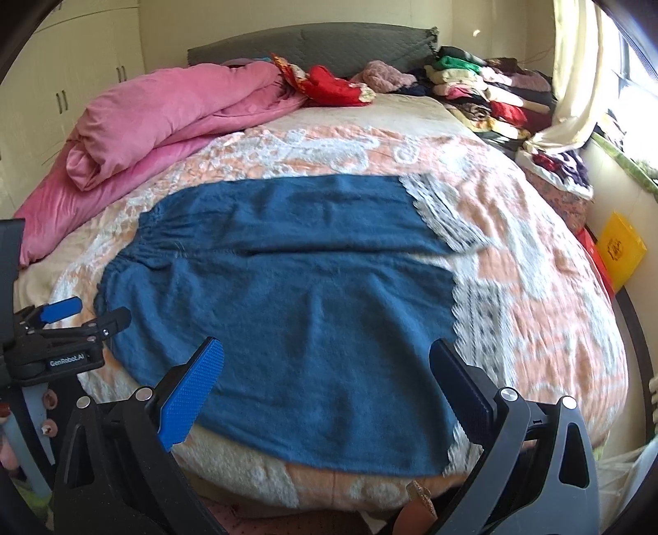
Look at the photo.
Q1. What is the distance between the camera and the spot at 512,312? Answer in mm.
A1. Roughly 222 mm.

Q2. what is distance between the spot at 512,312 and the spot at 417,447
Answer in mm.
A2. Roughly 176 mm.

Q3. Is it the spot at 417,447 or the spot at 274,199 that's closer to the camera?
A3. The spot at 417,447.

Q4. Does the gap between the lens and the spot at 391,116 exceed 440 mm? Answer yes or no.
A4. Yes.

